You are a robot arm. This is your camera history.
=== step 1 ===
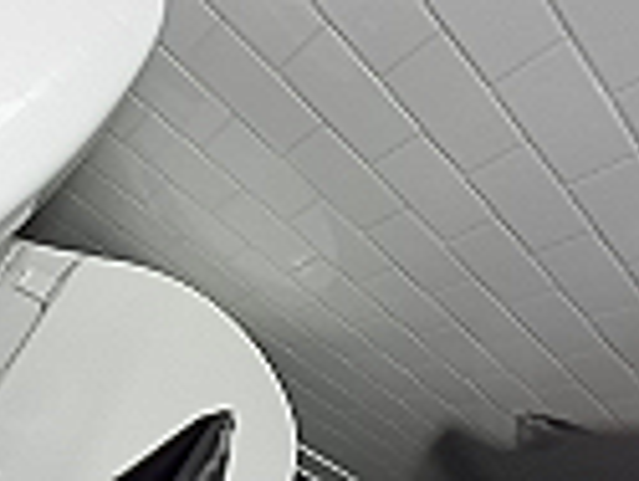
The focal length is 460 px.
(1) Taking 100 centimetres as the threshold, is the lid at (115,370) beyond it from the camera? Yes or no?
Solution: No.
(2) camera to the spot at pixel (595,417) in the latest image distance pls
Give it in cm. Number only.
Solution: 78.1
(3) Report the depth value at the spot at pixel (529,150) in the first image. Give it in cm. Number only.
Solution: 50.4
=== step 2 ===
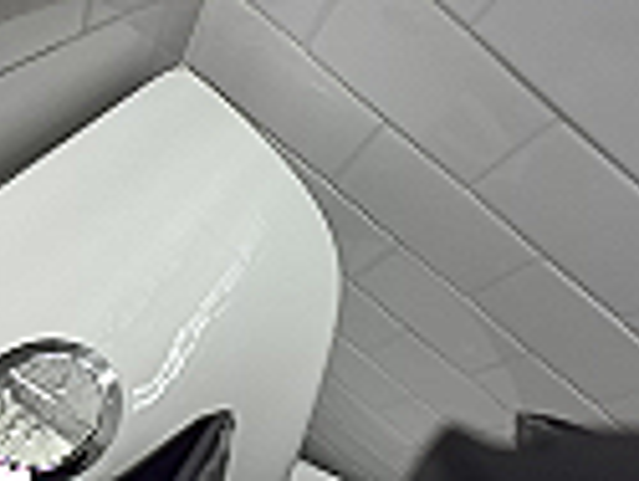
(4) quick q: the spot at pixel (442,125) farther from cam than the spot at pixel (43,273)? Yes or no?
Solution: Yes.
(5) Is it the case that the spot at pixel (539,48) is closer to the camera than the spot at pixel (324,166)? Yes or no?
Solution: Yes.
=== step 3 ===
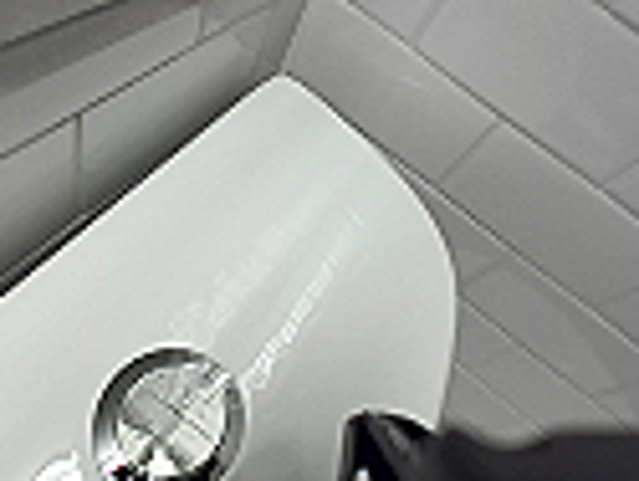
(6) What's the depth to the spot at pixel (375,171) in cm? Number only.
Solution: 34.0
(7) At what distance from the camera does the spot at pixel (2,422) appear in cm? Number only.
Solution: 18.4
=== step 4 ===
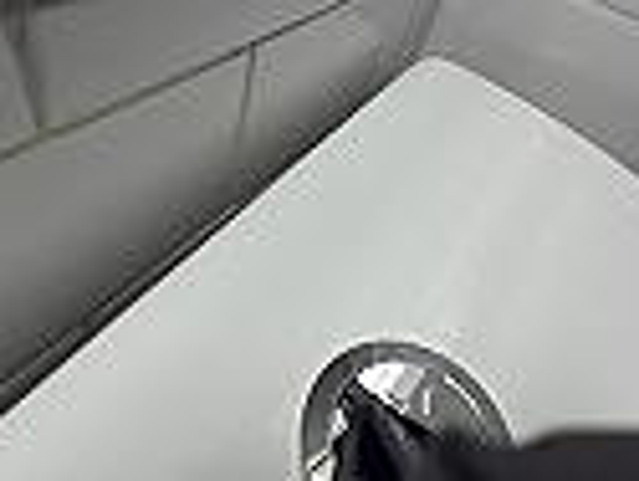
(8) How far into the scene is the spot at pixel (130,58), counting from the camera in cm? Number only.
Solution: 14.8
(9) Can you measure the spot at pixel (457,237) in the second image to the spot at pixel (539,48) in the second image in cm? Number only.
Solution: 14.9
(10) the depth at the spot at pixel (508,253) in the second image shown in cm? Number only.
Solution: 36.6
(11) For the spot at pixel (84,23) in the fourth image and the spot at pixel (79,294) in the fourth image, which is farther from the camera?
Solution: spot at pixel (79,294) in the fourth image
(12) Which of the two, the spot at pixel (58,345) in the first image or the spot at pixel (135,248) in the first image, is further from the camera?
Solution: spot at pixel (135,248) in the first image
